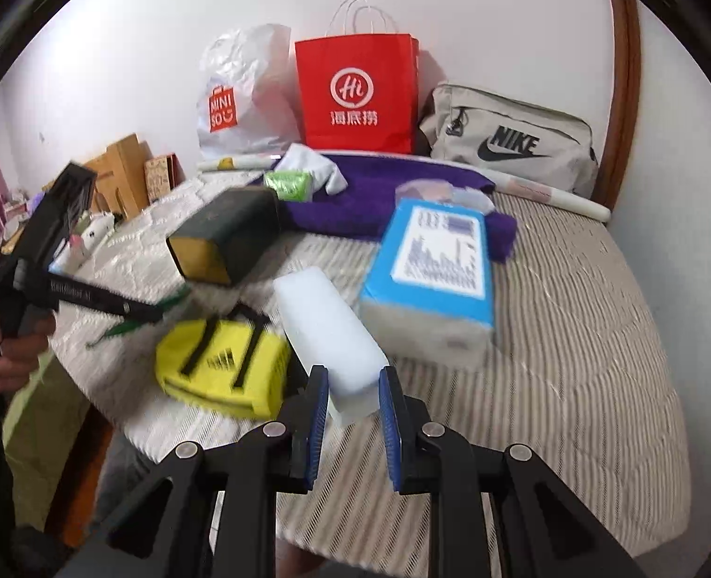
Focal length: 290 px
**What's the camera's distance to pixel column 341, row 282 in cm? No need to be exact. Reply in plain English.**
Maybe 29 cm.

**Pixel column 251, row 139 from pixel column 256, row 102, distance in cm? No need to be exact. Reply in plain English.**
Roughly 8 cm in a straight line.

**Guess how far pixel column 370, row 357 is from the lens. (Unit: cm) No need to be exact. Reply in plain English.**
Looks like 13 cm.

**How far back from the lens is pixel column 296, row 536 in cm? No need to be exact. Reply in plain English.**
Close to 12 cm.

